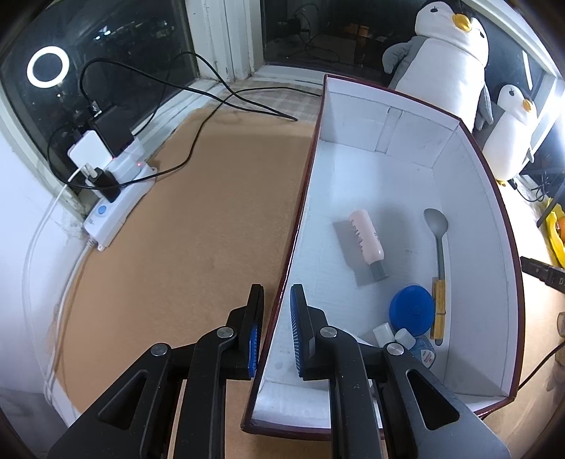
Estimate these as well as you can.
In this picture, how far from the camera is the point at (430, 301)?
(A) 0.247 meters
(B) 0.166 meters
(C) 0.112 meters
(B)

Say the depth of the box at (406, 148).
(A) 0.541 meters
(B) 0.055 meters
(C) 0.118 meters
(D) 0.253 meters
(D)

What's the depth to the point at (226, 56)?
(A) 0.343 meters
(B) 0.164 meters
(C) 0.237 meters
(A)

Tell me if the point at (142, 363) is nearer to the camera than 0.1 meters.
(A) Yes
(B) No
(A)

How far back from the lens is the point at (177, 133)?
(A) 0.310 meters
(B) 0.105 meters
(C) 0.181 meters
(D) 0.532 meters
(A)

